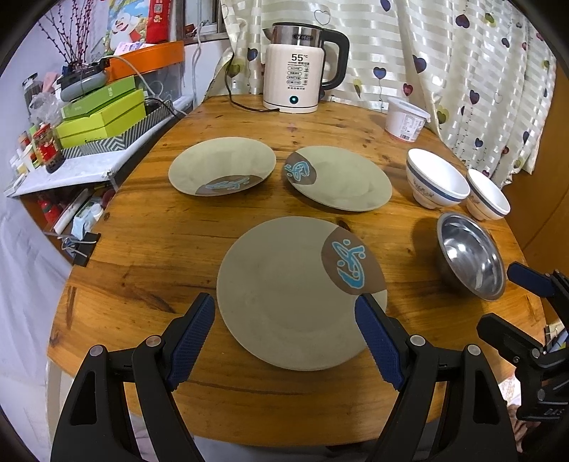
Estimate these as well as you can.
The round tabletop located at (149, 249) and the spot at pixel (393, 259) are twenty-seven centimetres apart.
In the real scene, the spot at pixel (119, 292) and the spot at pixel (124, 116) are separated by forty-three centimetres, point to point.
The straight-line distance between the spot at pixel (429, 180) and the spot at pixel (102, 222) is forty-four centimetres.
